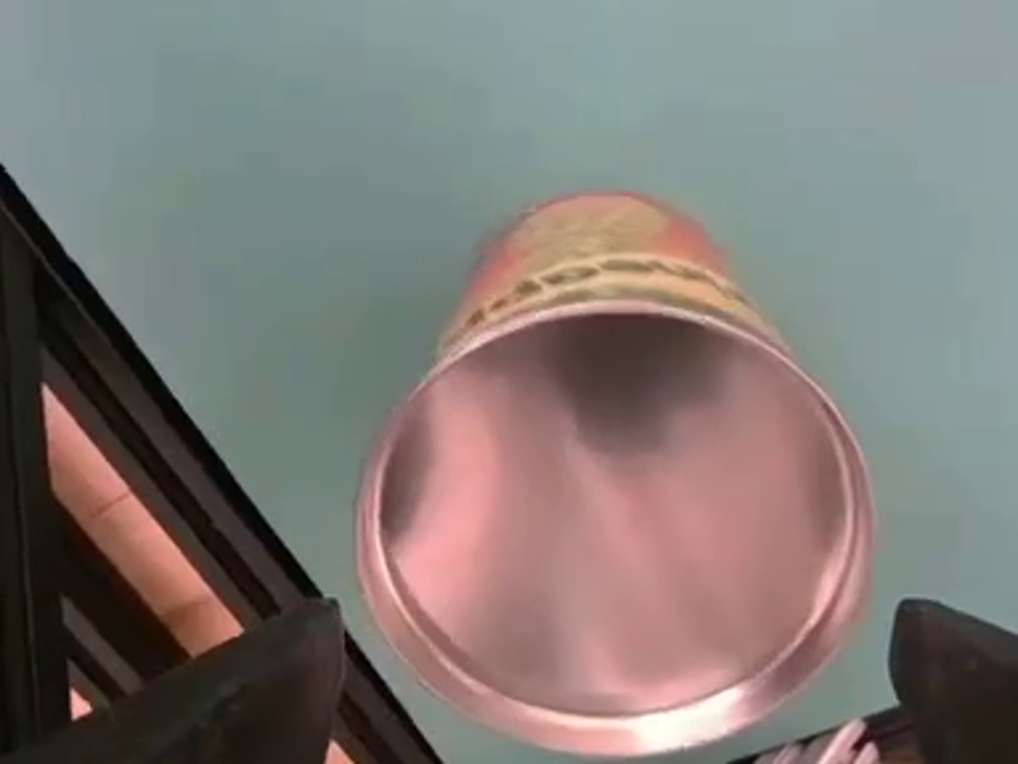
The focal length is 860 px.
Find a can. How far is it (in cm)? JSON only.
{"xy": [616, 521], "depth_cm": 12.0}
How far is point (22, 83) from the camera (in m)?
0.175
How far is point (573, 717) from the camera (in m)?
0.120
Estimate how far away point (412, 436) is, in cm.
11.2
